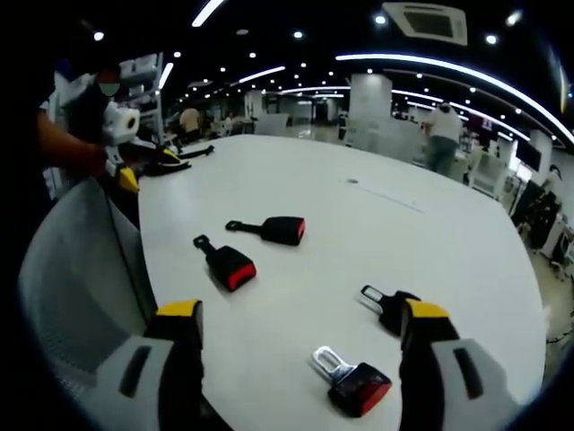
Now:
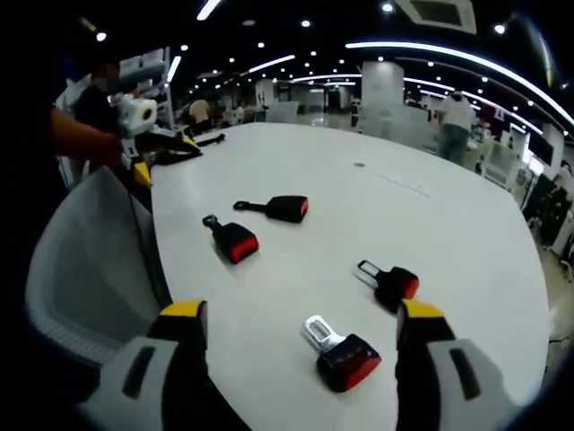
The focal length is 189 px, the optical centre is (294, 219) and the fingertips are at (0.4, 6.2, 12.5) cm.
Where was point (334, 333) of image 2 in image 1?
[344, 363]
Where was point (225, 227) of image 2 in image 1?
[219, 251]
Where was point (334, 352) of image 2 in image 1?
[346, 382]
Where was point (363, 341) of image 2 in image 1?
[374, 369]
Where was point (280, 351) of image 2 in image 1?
[288, 380]
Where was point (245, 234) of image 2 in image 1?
[241, 260]
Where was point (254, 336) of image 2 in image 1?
[259, 367]
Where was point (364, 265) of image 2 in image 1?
[367, 290]
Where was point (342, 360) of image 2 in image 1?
[354, 388]
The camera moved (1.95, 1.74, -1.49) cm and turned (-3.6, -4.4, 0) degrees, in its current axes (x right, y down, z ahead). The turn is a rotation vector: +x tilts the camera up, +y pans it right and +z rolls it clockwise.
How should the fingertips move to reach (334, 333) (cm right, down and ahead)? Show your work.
Same point in image 1: (344, 363)
Lens distortion: too large to triangulate
Depth by eye ≈ 16.8 cm
Right of the camera ≈ 4.1 cm
Down from the camera ≈ 11.8 cm
From the fingertips = (right, down, depth) − fingertips = (4.1, 11.8, 16.8) − (0.4, 6.2, 12.5) = (3.7, 5.6, 4.3) cm
Between the fingers? no
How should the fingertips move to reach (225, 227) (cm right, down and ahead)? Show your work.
Same point in image 1: (219, 251)
Lens distortion: too large to triangulate
Depth by eye ≈ 29.1 cm
Right of the camera ≈ -11.1 cm
Down from the camera ≈ 1.3 cm
From the fingertips = (right, down, depth) − fingertips = (-11.1, 1.3, 29.1) − (0.4, 6.2, 12.5) = (-11.5, -4.9, 16.6) cm
Between the fingers? no
